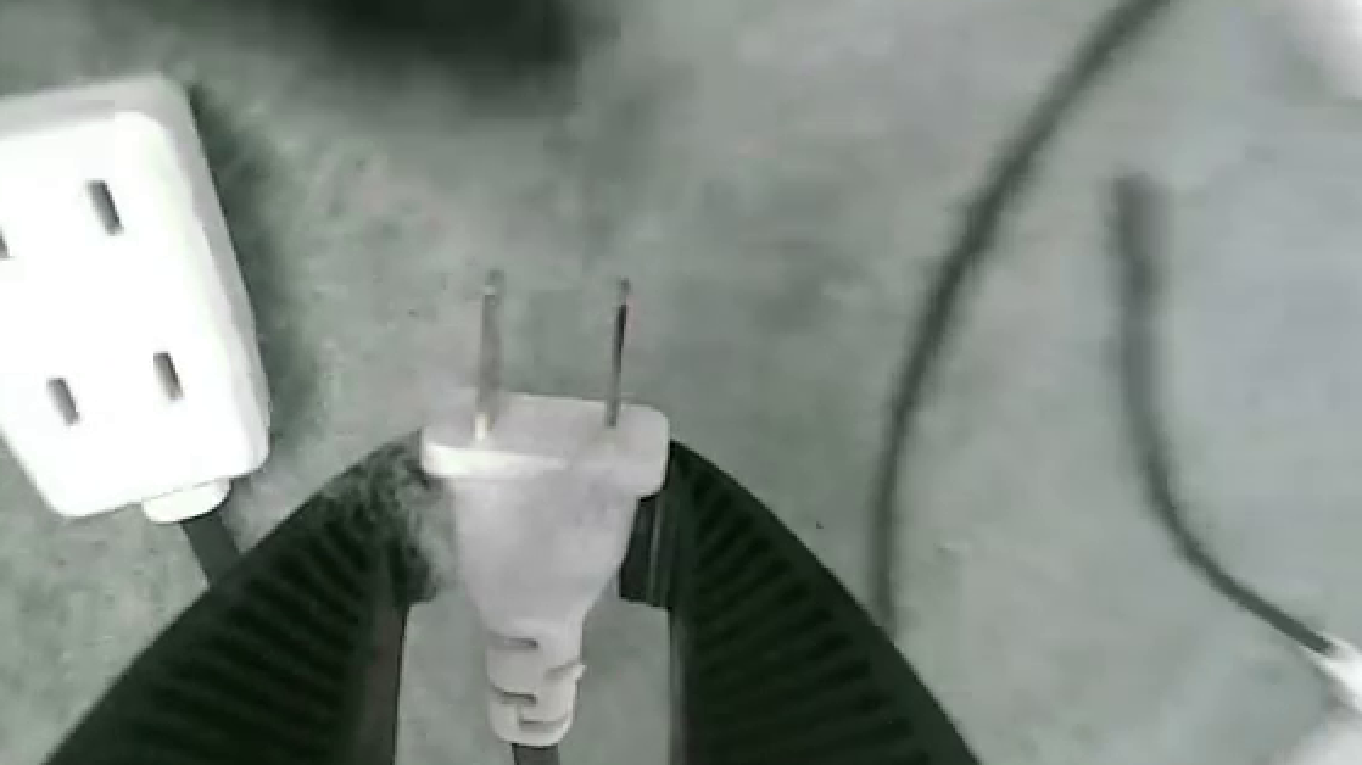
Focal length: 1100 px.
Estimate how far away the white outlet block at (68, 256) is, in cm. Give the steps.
Actual size ≈ 5.1 cm
Endpoints: (21, 98), (142, 502)
Apparent size = √((142 − 21)² + (502 − 98)²) = 422 px
Distance from the camera = focal length × actual size / apparent size = 1100 × 5.1 / 422 = 13.3 cm
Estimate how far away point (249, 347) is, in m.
0.14
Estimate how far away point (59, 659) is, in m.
0.16
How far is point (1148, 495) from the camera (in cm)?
21.1
